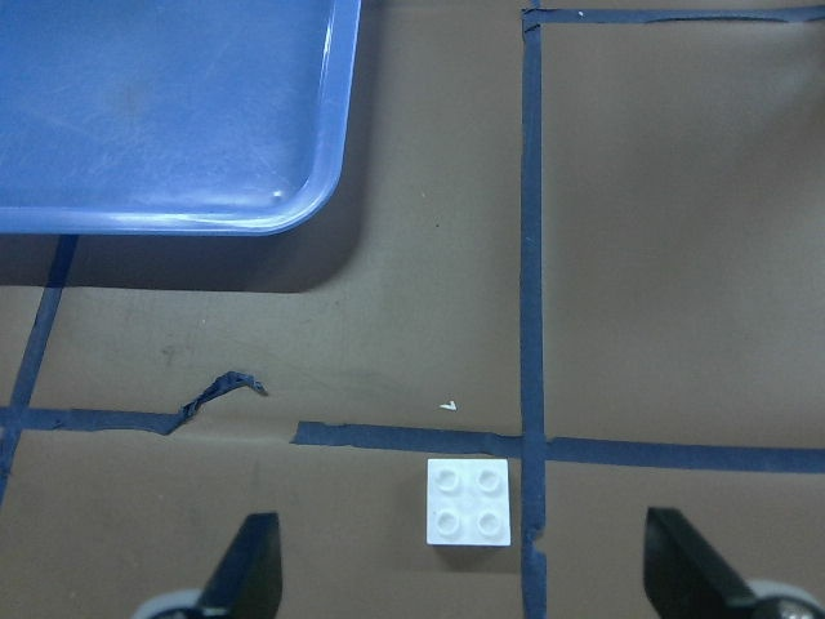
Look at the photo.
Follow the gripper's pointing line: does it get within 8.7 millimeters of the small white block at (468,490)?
no

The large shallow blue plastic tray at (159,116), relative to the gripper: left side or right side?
left

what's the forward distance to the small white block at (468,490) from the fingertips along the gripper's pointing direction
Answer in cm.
6.9

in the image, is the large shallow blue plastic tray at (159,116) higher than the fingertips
yes

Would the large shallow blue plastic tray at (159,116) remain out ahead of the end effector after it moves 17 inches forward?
no

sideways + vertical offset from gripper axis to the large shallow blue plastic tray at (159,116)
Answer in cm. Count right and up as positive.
-15.5, 14.5

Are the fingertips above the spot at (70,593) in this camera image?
yes

